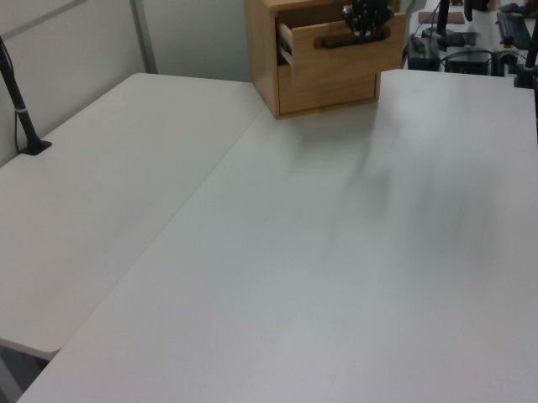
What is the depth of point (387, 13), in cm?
121.2
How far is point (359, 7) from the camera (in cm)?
118.1
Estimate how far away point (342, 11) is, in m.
1.200
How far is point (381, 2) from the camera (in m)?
1.147
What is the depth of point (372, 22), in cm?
121.5
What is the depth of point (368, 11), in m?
1.194
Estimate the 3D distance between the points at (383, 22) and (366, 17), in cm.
4.7
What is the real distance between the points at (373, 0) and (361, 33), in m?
0.113
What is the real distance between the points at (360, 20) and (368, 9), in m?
0.032
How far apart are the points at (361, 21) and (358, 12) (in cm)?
2.4
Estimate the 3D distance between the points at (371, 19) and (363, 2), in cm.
6.6
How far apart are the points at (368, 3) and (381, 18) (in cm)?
8.7
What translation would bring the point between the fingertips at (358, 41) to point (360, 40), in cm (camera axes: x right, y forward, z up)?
0.2, -1.5, -0.3
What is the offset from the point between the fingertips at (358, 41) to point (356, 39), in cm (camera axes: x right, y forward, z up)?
-0.7, -1.7, 0.1
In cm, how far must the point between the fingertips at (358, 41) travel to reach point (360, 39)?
2.1
